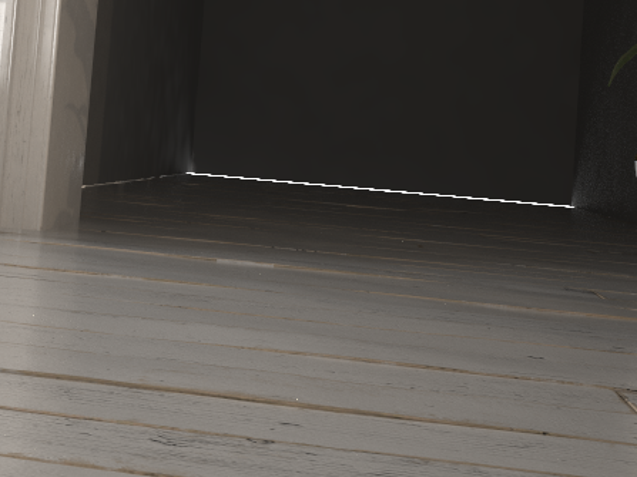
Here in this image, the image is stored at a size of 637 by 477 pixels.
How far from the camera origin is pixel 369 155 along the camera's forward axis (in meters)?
9.01

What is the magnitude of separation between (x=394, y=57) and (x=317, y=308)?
704cm

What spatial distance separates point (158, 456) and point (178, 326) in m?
0.69

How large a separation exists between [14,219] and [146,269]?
766 mm

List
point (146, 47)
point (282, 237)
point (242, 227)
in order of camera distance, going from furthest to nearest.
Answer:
1. point (146, 47)
2. point (242, 227)
3. point (282, 237)

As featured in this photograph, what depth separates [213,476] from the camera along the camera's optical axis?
3.26ft

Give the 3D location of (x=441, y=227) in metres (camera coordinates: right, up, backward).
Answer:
(0.45, 0.05, -4.85)

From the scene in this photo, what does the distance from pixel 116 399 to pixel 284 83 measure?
786 centimetres

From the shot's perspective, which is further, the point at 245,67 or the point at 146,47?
the point at 245,67

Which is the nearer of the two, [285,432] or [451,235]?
[285,432]

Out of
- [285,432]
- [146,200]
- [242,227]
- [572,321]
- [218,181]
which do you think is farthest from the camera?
[218,181]

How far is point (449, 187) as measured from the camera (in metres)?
9.00

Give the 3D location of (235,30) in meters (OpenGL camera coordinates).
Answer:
(-0.58, 1.48, -8.98)

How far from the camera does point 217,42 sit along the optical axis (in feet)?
29.5

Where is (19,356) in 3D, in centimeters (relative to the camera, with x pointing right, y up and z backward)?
(-32, -13, -138)

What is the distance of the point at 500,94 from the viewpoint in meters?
8.95

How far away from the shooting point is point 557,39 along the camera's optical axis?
8.91 m

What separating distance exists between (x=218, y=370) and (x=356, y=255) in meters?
1.78

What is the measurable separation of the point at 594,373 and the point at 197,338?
0.50 metres

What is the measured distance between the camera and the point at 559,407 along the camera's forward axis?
4.69 feet

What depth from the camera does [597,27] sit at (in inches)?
326

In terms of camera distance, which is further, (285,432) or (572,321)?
(572,321)

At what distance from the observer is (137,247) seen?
9.25 feet
